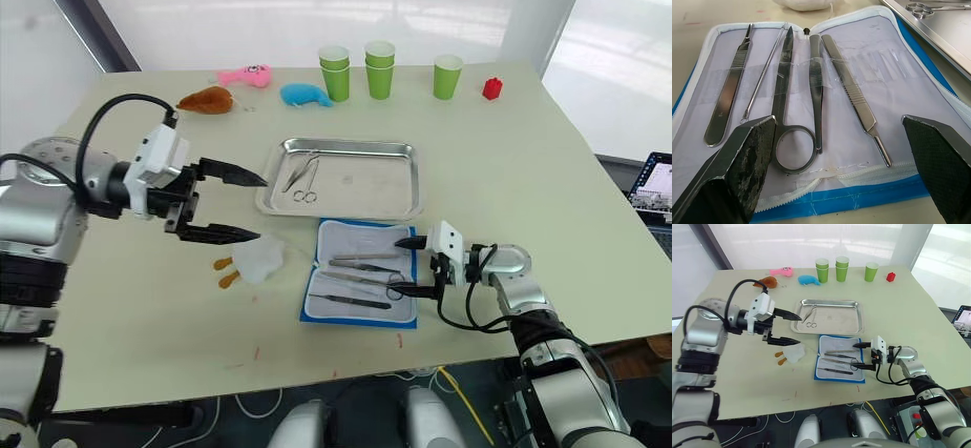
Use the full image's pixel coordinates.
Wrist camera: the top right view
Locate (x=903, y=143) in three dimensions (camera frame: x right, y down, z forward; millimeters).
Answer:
(43, 17, 96)

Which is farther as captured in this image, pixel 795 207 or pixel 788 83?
pixel 788 83

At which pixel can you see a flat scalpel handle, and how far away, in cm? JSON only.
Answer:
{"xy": [729, 100], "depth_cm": 12.0}

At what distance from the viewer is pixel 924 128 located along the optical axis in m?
0.078

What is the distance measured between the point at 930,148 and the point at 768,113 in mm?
87

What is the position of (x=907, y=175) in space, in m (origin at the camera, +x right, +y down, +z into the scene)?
(0.041, 0.031, 0.086)

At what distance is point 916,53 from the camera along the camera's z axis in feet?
0.467

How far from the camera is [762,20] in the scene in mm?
207

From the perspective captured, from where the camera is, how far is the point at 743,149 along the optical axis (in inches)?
2.47

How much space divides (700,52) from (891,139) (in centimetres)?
17.1

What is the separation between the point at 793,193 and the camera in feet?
0.275

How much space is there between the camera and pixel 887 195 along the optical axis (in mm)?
82

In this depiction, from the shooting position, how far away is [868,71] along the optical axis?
132 millimetres

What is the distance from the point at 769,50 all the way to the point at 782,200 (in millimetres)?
122

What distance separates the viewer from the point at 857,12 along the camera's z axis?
7.27 inches

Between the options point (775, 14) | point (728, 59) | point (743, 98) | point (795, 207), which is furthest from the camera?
point (775, 14)

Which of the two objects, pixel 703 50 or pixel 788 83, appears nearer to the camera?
pixel 788 83

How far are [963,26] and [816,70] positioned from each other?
0.555ft
